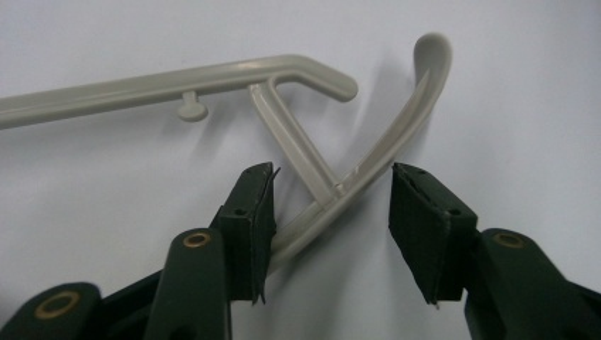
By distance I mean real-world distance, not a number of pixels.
<question>What's the as-the-crow-flies distance from pixel [564, 41] to pixel [400, 293]?</question>
<answer>147 mm</answer>
<question>Which object lies further away from the lens, pixel [16, 257] or pixel [549, 145]?</question>
<answer>pixel [549, 145]</answer>
<question>I want to know how far pixel [484, 194] is from the camera.</question>
<answer>122 mm</answer>
<question>Which is closer to where the photo was taken from, pixel [313, 237] or pixel [51, 166]?</question>
<answer>pixel [313, 237]</answer>
<question>how much behind pixel [400, 293] is pixel [564, 41]</question>
<answer>39 mm</answer>
<question>what's the real distance pixel [16, 257] to pixel [484, 194]</question>
<answer>173 mm</answer>
<question>Estimate the true distance between pixel [549, 145] and pixel [313, 237].</question>
<answer>114 mm</answer>
